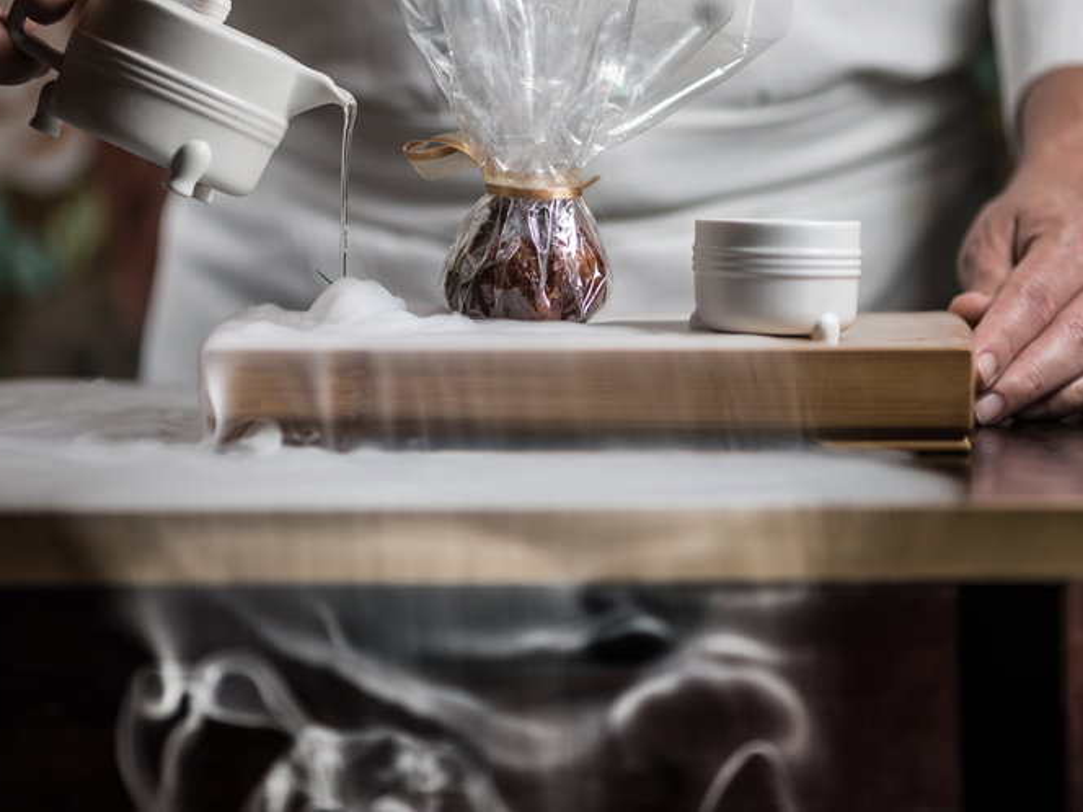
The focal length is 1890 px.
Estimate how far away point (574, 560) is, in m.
0.665
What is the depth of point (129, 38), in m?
0.743
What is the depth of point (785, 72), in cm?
106.4
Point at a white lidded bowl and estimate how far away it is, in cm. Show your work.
Pixel: (777, 276)
Edge pixels: (695, 276), (858, 274)
Size in pixels = sqrt((858 - 695)^2 + (276 - 274)^2) = 163 px
True size: about 6.6 cm
Depth = focal length * true size / size in pixels = 1890 * 6.6 / 163 = 76.5 cm
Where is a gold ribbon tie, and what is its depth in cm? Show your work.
Pixel: (496, 180)
Edge pixels: (402, 147), (583, 193)
Size in pixels = sqrt((583 - 402)^2 + (193 - 147)^2) = 187 px
True size: about 8.5 cm
Depth = focal length * true size / size in pixels = 1890 * 8.5 / 187 = 85.9 cm
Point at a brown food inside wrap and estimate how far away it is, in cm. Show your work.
Pixel: (529, 263)
Edge pixels: (447, 269), (604, 256)
Size in pixels = sqrt((604 - 447)^2 + (269 - 256)^2) = 158 px
True size: about 6.8 cm
Depth = focal length * true size / size in pixels = 1890 * 6.8 / 158 = 81.3 cm
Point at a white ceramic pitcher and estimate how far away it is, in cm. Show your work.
Pixel: (173, 85)
Edge pixels: (7, 23), (346, 105)
Size in pixels = sqrt((346 - 7)^2 + (105 - 23)^2) = 349 px
True size: about 13.8 cm
Depth = focal length * true size / size in pixels = 1890 * 13.8 / 349 = 74.7 cm
